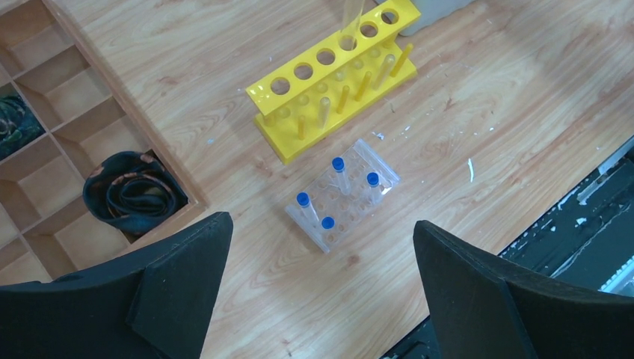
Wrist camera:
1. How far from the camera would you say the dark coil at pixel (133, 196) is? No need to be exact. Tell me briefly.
It's about 367 millimetres away.
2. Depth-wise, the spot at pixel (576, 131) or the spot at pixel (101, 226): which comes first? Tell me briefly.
The spot at pixel (101, 226), I think.
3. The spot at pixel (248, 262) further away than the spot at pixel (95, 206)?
Yes.
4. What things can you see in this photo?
Yellow rack, clear rack with blue-capped tubes, wooden compartment tray, dark coiled item
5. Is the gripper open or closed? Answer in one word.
Open
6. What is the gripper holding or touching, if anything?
Nothing
